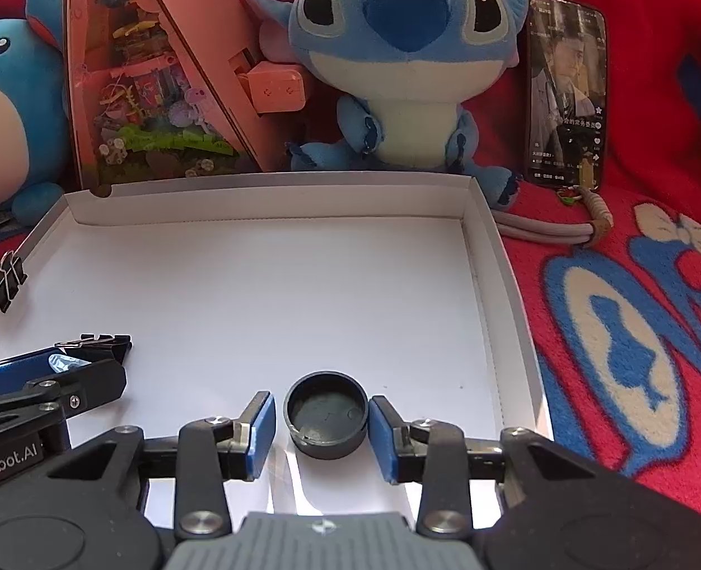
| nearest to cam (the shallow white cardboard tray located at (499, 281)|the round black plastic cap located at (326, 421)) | The round black plastic cap. |
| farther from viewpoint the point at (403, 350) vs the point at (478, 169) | The point at (478, 169). |
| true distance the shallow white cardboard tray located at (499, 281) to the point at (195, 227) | 19.7 cm. |
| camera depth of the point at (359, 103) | 26.1 cm. |
